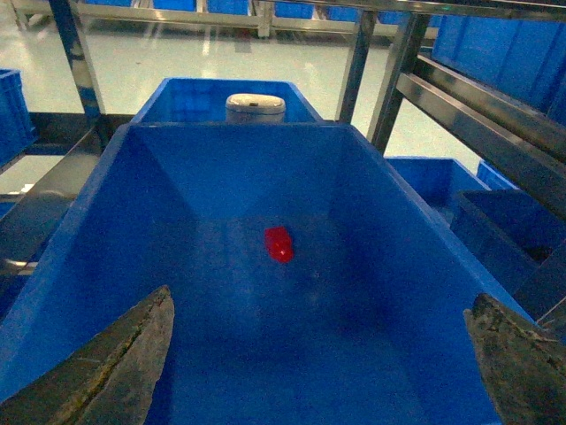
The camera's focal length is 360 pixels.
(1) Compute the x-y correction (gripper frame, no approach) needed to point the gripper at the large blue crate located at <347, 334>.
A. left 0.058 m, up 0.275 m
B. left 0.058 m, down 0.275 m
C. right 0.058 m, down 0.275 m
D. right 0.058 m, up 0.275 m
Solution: C. right 0.058 m, down 0.275 m
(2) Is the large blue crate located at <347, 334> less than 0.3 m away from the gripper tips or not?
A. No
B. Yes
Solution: A. No
